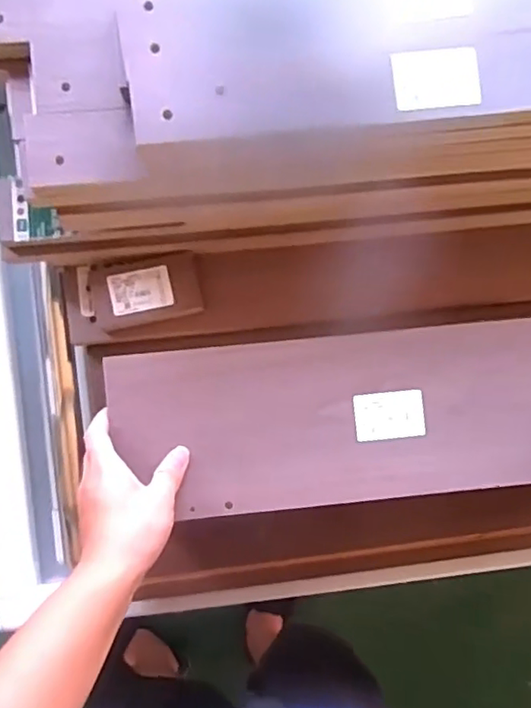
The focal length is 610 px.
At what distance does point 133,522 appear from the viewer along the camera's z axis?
44.2 centimetres

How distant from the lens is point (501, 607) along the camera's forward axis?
1410 millimetres

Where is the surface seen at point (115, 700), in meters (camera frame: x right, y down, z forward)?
(-0.201, 0.473, 0.760)

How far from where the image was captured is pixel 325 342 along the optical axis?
1.829 ft

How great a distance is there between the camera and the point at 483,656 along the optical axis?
141.3 cm

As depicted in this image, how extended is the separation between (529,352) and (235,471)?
0.947 feet

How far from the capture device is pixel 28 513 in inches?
26.35

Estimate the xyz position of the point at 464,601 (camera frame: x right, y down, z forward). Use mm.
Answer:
(517, 657, 1460)

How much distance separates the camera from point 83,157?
522 mm

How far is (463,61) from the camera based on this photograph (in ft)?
1.553

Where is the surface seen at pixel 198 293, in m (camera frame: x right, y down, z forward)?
(-0.066, -0.051, 0.638)

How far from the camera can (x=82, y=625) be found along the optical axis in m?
0.390

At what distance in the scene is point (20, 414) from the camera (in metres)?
0.690
